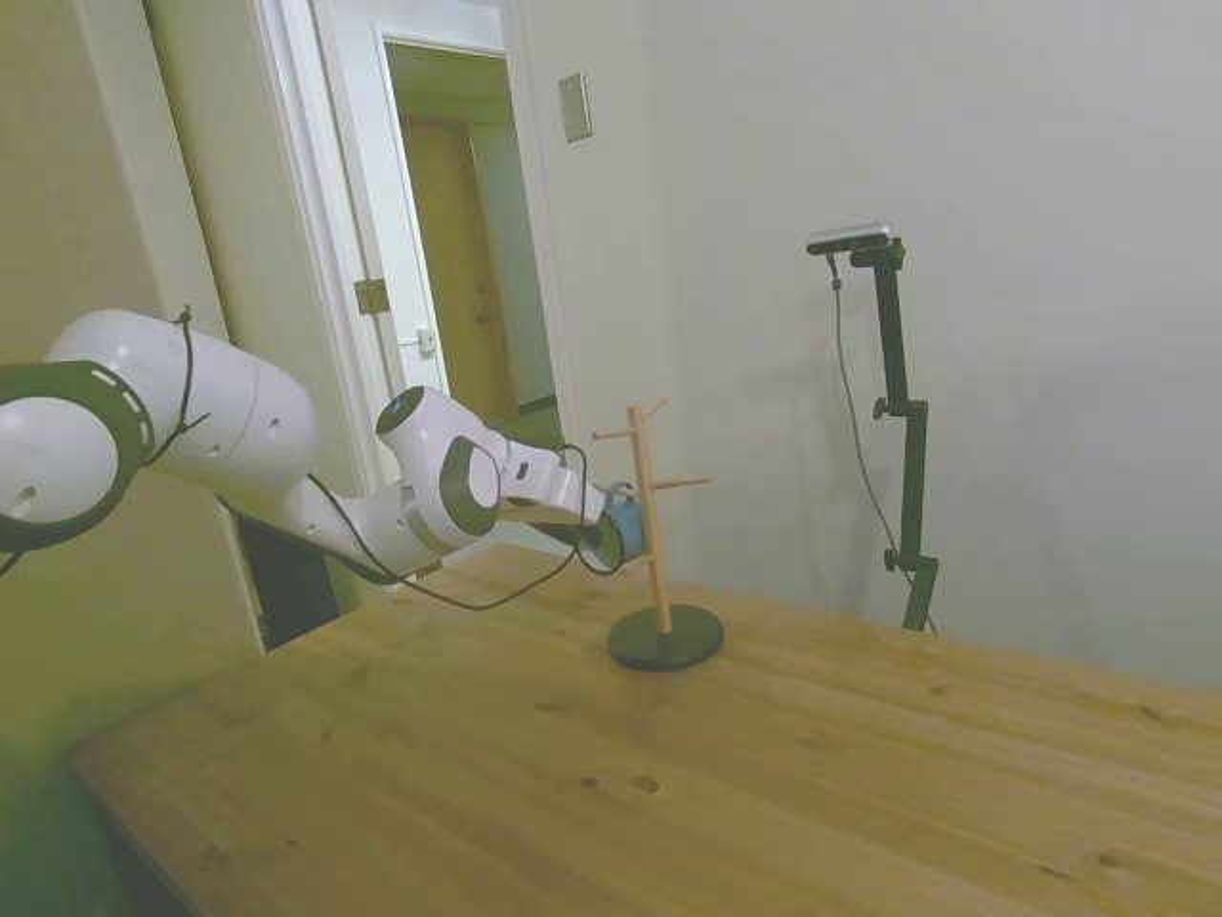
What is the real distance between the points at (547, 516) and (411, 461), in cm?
21.6
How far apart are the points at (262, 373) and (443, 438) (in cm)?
23.0
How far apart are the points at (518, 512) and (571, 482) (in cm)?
11.4
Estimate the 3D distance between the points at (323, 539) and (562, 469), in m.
0.271
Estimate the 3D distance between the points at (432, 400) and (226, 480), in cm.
25.3
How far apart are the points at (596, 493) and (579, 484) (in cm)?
3.0
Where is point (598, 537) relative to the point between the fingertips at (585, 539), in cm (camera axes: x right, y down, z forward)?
1.9, -0.5, -2.3
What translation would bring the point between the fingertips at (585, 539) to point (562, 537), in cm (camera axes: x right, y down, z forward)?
-3.1, -0.3, -0.6
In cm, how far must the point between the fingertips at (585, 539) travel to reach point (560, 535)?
3.5
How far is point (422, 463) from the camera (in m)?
0.749
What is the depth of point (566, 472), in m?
0.862
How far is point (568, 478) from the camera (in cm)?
86.1
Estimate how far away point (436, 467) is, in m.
0.745
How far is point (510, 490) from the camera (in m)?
0.845
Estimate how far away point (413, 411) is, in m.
0.763
